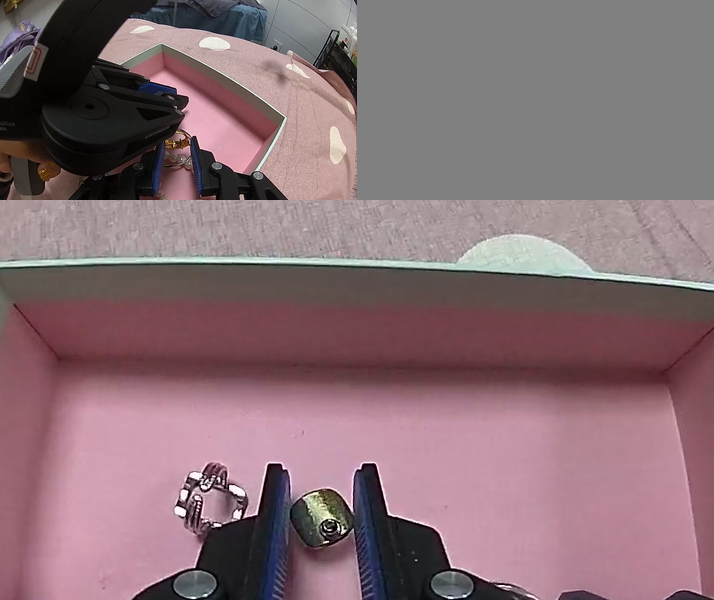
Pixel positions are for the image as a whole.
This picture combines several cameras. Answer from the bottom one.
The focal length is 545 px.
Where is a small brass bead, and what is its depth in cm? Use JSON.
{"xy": [323, 519], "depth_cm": 12.7}
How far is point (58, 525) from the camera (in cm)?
13.0
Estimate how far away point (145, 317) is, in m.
0.130
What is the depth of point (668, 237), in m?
0.179
